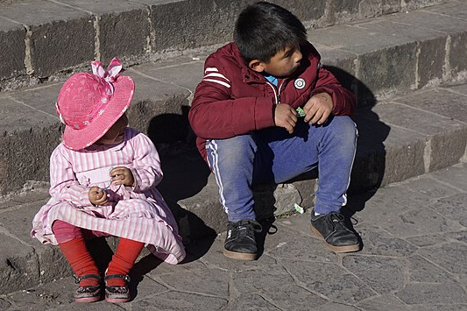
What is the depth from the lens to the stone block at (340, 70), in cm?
532.8
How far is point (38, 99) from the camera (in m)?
4.63
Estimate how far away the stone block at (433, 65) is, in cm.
575.0
